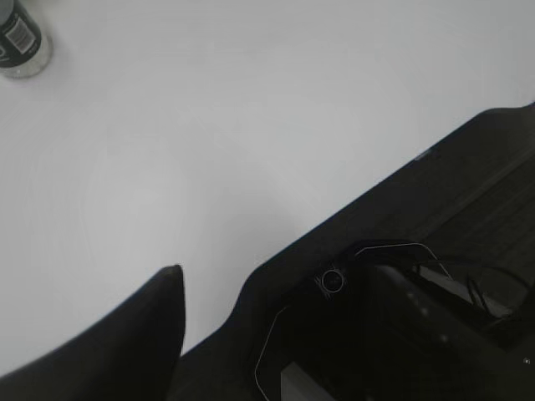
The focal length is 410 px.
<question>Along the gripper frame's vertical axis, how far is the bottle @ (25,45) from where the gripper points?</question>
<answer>up 5.7 cm</answer>
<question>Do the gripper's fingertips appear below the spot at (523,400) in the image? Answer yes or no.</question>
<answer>no</answer>
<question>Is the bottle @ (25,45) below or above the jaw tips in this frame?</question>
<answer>above</answer>
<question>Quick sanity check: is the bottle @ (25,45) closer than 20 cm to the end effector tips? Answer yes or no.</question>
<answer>no</answer>
